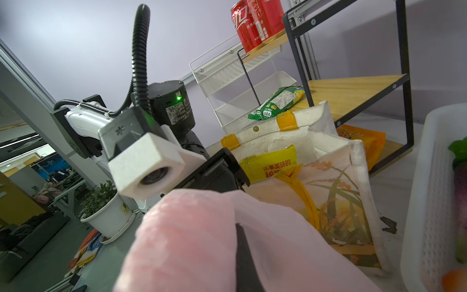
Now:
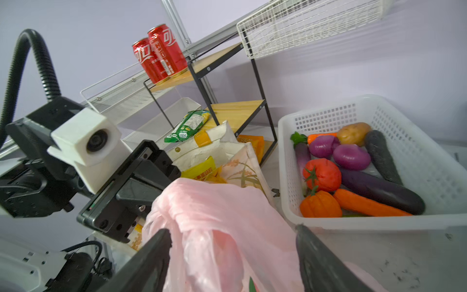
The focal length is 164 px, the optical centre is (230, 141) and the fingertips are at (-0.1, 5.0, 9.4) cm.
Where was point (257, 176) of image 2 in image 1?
[361, 195]
